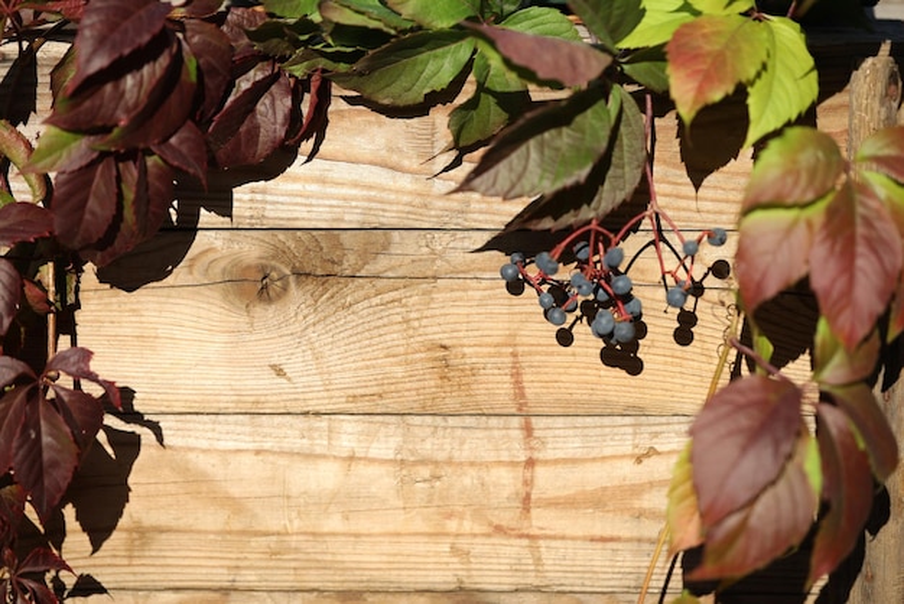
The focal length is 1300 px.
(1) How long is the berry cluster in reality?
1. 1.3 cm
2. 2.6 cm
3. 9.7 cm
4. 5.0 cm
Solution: 3.
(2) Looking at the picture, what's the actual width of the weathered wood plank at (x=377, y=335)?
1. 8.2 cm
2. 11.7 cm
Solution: 1.
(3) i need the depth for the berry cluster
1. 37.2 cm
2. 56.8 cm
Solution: 2.
